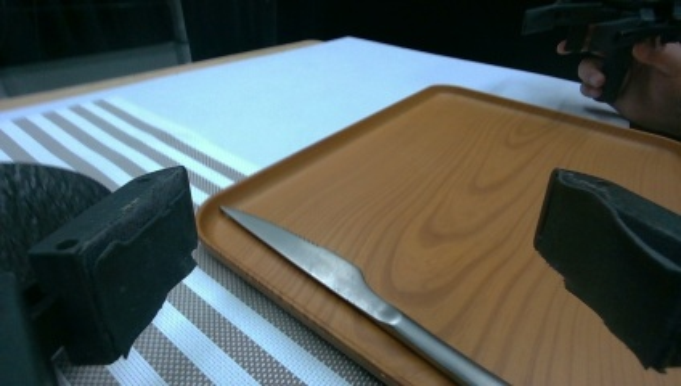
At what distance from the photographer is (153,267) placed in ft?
0.232

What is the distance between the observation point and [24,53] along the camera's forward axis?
1.386m

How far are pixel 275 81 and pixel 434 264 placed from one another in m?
0.359

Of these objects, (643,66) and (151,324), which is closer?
(151,324)

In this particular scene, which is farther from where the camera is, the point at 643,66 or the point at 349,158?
the point at 643,66

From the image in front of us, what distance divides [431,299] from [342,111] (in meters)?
0.260

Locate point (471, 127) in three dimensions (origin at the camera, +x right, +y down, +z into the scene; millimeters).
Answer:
(137, -69, 365)

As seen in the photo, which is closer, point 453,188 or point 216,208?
point 216,208

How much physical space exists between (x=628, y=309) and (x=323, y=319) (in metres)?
0.122

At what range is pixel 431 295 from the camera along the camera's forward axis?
17.9cm

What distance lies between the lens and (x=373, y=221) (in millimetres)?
226

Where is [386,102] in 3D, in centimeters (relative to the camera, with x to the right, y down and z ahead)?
(5.5, -11.1, 42.4)

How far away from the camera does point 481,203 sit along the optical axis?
0.822ft

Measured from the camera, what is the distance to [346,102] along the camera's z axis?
416mm

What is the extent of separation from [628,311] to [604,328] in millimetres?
138

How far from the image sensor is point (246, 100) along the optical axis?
0.400m

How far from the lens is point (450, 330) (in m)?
0.163

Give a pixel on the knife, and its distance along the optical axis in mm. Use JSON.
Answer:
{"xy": [346, 279], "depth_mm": 182}
